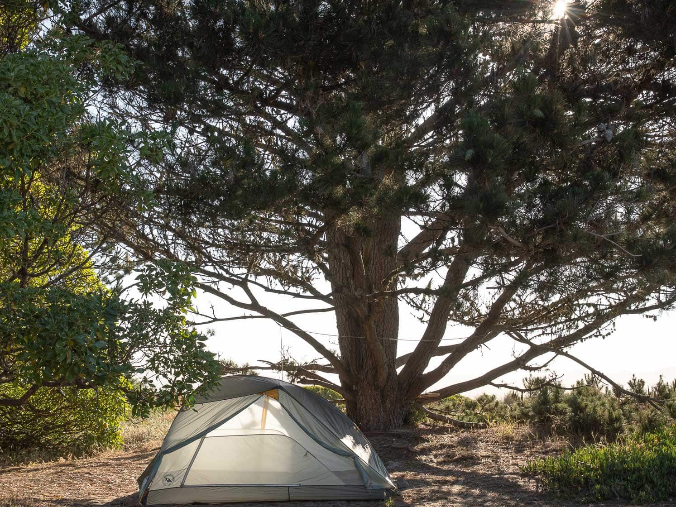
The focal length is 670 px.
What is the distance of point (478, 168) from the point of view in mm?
5769

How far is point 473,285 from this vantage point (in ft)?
24.6

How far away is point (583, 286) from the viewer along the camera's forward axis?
7458 mm

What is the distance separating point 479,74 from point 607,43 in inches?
70.1

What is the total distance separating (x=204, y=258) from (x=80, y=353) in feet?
13.4

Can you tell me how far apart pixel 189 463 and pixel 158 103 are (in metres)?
4.11

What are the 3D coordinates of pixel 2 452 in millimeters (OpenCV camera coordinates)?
(-5170, 3077, 10240)

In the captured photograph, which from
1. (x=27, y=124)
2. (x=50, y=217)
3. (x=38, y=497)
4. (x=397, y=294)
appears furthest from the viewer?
(x=397, y=294)

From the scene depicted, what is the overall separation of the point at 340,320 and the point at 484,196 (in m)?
5.68

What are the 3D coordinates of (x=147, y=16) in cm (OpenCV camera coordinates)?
(-217, -269, 753)

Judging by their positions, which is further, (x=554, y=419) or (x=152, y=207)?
(x=554, y=419)

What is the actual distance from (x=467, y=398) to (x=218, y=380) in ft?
29.8

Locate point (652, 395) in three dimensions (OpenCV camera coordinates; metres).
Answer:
(5.17, 2.33, 11.11)

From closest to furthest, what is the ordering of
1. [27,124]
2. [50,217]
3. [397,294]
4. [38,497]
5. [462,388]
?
[27,124]
[50,217]
[38,497]
[397,294]
[462,388]

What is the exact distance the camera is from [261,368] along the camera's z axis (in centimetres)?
1077

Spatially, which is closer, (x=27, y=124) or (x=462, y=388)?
(x=27, y=124)

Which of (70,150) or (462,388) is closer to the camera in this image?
(70,150)

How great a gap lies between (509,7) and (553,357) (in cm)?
533

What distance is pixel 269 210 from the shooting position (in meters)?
6.79

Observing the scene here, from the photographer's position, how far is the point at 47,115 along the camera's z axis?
4542 mm

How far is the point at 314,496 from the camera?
742 centimetres

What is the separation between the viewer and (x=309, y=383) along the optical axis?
11.3m

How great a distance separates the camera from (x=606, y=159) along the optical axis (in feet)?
22.1
